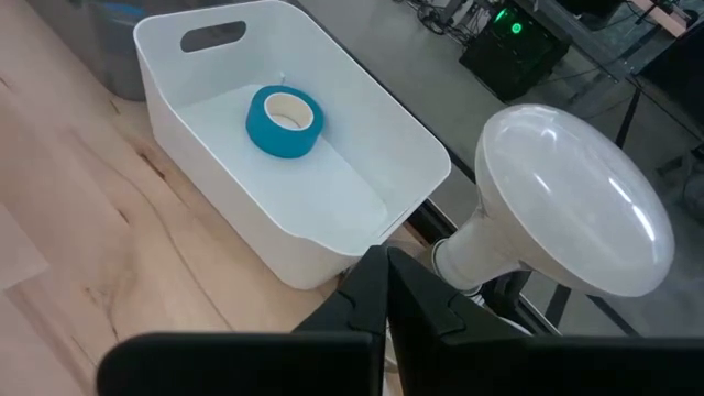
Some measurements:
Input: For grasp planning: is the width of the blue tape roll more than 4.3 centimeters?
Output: Yep.
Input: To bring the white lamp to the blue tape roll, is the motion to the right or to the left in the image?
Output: Left.
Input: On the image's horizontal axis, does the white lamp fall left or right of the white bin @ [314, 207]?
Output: Right.
